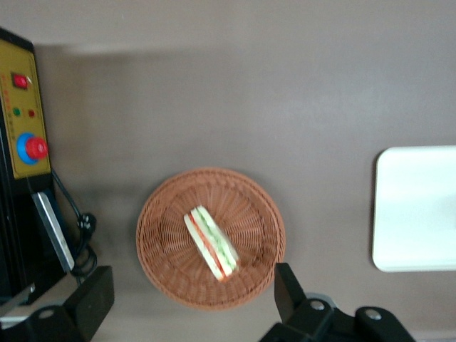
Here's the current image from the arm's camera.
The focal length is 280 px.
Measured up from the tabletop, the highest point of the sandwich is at 11.0 cm.
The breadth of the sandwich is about 5.6 cm.
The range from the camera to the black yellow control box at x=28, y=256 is 45.7 cm.
